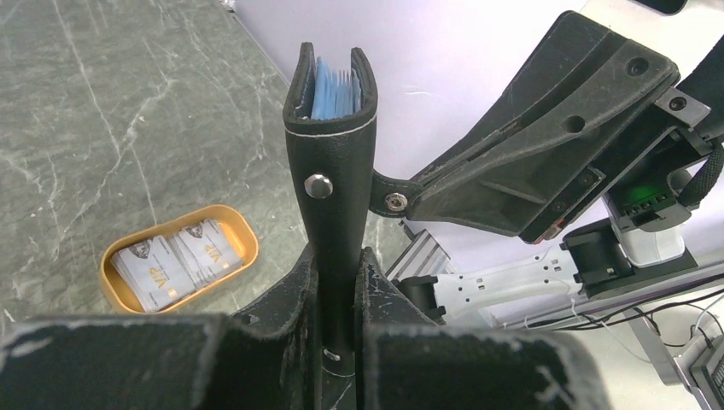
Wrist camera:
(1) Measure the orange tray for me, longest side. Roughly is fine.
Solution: 195 millimetres.
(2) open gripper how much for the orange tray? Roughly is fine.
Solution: 106 millimetres.
